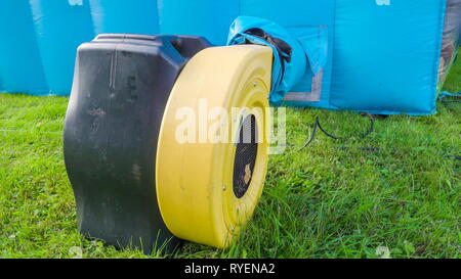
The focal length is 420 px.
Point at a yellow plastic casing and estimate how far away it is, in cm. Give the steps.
Position in the image: (209, 161)
Opposite edges: (195, 241), (232, 47)
Apparent span = √((232 − 195)² + (241 − 47)²) = 197 px
Physical span ≈ 45.4 cm
Depth = focal length × physical span / apparent span = 420 × 45.4 / 197 = 96.8 cm
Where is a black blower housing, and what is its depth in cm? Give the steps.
Position in the image: (121, 134)
Opposite edges: (113, 244), (131, 36)
Apparent span = √((131 − 113)² + (244 − 36)²) = 209 px
Physical span ≈ 49.7 cm
Depth = focal length × physical span / apparent span = 420 × 49.7 / 209 = 99.9 cm
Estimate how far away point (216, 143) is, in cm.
90.6
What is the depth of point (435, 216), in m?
1.239
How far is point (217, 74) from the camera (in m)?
0.954
